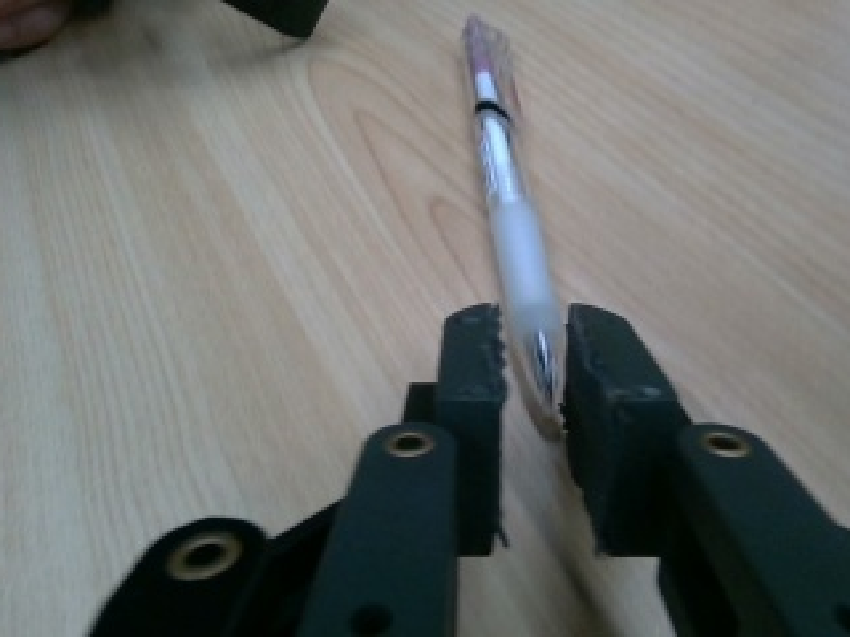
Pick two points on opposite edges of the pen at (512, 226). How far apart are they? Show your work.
Real size ≈ 1.1 cm
Edge pixels: (493, 230), (537, 222)
Size in the image = √((537 - 493)² + (230 - 222)²) = 45 px
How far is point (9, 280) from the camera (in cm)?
15.4
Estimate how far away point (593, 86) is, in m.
0.183
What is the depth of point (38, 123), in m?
0.196
